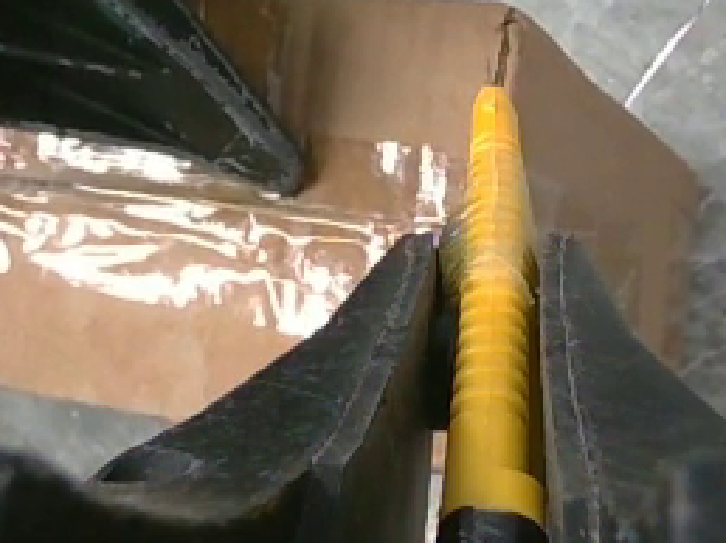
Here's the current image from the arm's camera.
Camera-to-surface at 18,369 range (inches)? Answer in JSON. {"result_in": 11.0}
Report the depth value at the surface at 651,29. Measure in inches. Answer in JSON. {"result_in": 17.8}
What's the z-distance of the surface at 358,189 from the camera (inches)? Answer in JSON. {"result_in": 9.7}
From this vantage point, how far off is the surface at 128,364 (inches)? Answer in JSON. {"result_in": 10.4}
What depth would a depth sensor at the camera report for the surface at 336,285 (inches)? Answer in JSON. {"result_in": 9.7}
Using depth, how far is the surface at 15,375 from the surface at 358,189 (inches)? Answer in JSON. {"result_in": 3.8}
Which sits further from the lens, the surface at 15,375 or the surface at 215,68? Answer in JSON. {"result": "surface at 15,375"}
